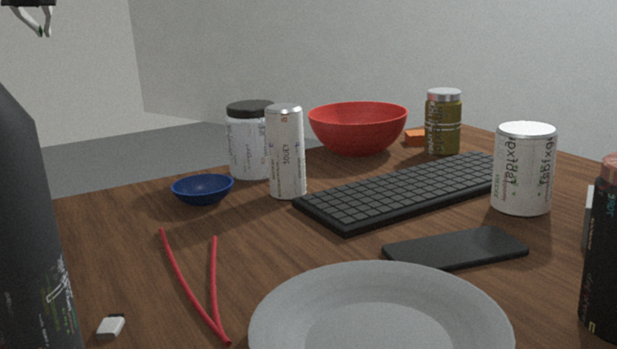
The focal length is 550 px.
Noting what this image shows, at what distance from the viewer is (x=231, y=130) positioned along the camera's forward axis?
853mm

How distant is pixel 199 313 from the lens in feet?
1.72

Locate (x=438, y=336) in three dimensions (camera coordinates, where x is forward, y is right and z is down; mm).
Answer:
(475, 112, 140)

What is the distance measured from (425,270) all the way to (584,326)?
146 mm

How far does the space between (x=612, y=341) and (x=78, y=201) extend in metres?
0.71

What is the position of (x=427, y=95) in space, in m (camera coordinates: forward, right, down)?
(0.936, 0.203, -0.135)

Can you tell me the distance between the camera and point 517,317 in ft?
1.65

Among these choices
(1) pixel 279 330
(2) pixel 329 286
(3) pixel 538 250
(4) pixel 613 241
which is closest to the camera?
(4) pixel 613 241

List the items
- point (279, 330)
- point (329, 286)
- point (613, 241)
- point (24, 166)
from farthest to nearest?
point (329, 286), point (279, 330), point (613, 241), point (24, 166)

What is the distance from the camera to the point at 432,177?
2.655 ft

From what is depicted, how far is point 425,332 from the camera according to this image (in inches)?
18.98

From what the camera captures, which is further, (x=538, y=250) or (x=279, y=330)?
(x=538, y=250)

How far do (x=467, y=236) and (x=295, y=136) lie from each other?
267 mm

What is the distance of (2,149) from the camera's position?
0.890 ft

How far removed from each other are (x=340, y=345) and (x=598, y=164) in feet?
2.02

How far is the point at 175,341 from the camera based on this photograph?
493mm

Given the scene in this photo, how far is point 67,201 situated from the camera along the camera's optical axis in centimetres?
83.5

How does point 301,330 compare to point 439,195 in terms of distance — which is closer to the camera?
point 301,330

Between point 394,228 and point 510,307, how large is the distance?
20.0cm

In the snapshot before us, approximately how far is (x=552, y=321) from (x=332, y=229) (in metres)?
0.28

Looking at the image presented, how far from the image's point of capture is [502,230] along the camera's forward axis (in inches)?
25.70

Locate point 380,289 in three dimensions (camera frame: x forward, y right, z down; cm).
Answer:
(54.1, 7.1, 11.3)

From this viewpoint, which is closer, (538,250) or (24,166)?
(24,166)
